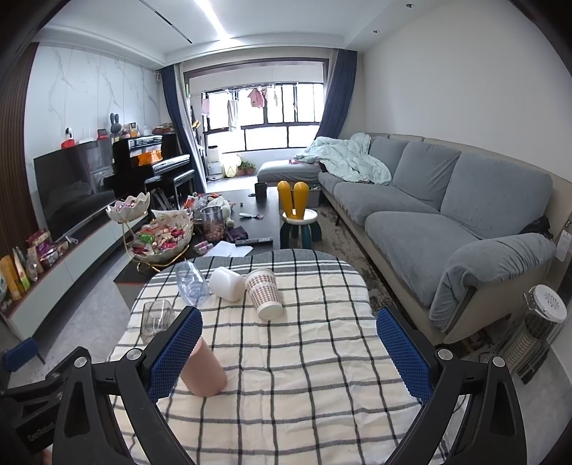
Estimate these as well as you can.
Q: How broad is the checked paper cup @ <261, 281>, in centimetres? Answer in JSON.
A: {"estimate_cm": 5.5}
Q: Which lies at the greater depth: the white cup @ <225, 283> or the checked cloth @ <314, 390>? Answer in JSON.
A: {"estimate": "white cup"}
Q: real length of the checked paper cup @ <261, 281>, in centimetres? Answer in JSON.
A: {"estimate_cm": 10.4}
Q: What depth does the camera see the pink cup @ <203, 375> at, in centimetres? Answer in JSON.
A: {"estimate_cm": 25.0}
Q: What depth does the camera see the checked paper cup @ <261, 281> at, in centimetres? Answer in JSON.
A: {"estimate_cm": 43.1}
